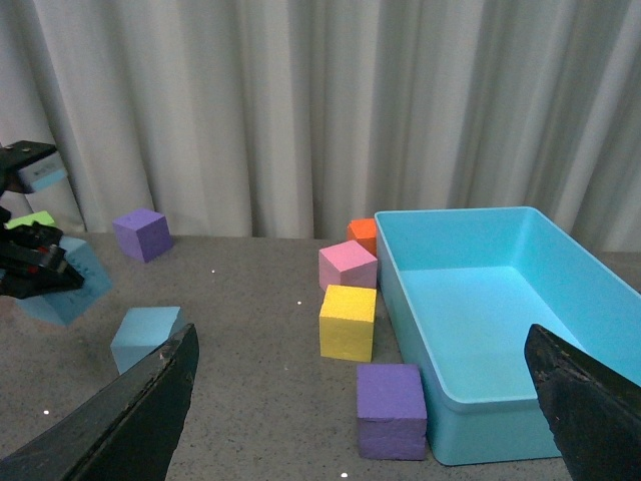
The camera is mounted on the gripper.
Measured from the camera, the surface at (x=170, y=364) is 3.3 inches away.
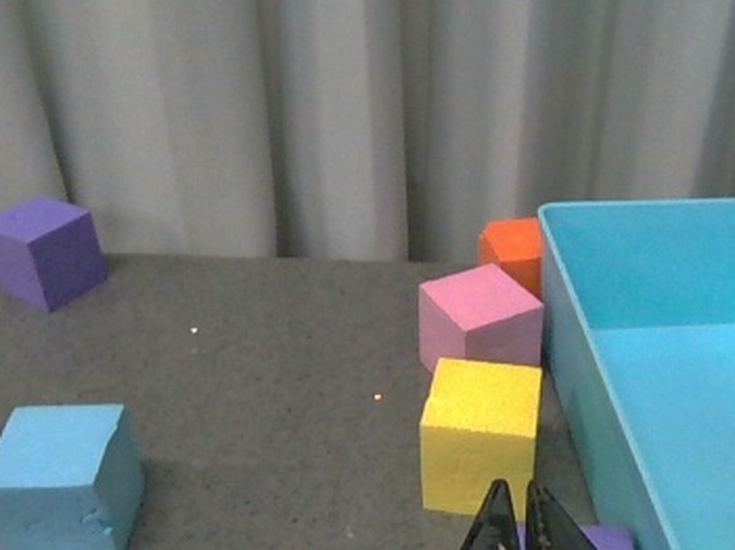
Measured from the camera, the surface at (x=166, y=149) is 26.8 inches away.
